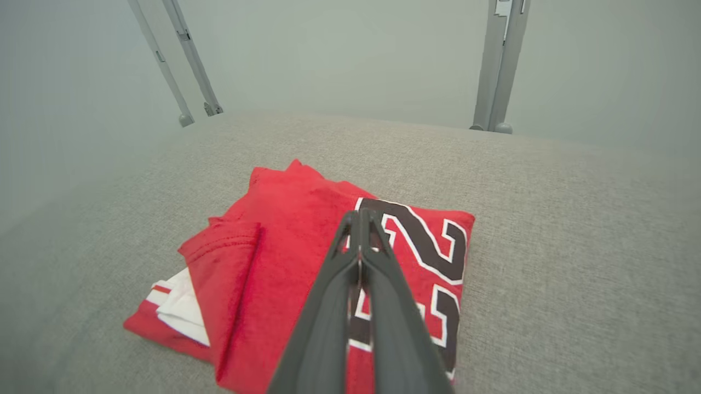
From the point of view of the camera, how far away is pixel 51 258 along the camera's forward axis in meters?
0.29

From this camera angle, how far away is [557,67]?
524mm

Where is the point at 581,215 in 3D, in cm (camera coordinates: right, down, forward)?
(19.1, 1.7, 21.4)

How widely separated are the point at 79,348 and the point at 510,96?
2.569 feet

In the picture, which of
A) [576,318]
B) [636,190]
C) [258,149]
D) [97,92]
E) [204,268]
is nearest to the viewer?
[576,318]

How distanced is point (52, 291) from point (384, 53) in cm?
73.0

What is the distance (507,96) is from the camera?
60.0cm

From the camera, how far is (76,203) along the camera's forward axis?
1.212 feet

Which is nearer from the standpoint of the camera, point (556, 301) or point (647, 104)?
point (556, 301)

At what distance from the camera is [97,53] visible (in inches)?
29.24

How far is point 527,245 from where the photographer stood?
198mm

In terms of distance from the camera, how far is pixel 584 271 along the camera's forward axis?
0.18 meters

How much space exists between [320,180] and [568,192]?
8.83 inches

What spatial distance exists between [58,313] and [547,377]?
0.38m

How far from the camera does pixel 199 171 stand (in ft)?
1.20

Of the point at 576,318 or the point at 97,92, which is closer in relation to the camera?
the point at 576,318

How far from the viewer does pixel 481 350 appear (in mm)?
151

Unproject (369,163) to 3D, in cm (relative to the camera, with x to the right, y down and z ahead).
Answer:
(2.5, -3.7, 31.8)

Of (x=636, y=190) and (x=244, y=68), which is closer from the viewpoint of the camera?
(x=636, y=190)

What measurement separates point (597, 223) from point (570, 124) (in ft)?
1.62

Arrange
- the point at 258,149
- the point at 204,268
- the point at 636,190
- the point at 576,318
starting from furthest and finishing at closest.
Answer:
the point at 258,149
the point at 636,190
the point at 204,268
the point at 576,318

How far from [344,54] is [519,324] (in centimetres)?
74.1

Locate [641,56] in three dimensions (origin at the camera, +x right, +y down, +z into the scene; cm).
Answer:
(52.5, -24.9, 44.9)
